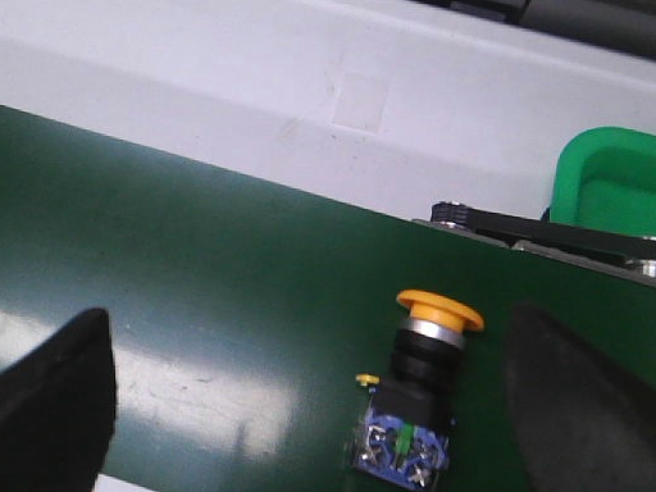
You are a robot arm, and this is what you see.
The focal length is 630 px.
distance gripper fingertips→the bright green tray at (625,181) in centimetres?
=> 32.4 cm away.
